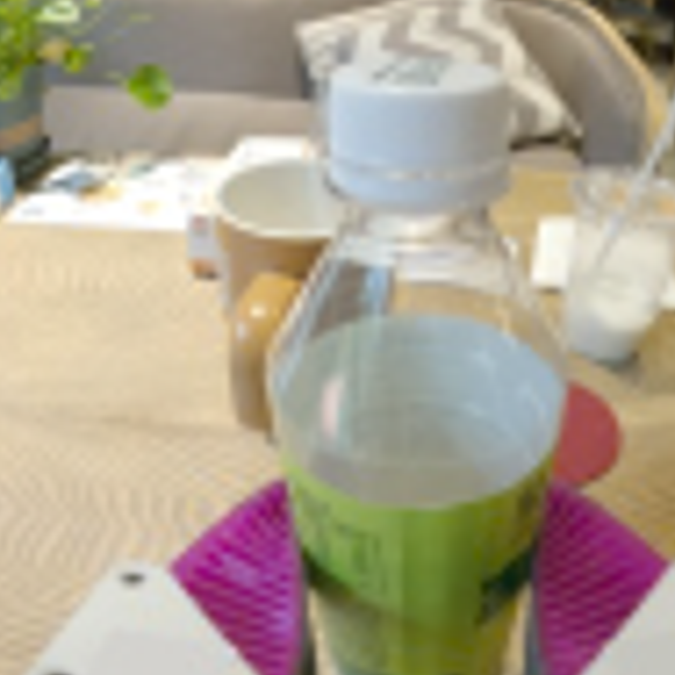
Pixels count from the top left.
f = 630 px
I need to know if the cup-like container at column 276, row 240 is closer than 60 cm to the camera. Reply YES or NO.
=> YES
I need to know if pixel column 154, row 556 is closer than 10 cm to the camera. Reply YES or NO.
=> NO
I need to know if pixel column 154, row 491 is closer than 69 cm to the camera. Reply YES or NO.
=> YES
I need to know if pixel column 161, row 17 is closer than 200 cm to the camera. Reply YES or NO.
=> YES
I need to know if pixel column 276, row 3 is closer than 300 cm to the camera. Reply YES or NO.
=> YES
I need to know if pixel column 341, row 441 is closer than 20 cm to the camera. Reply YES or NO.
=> YES
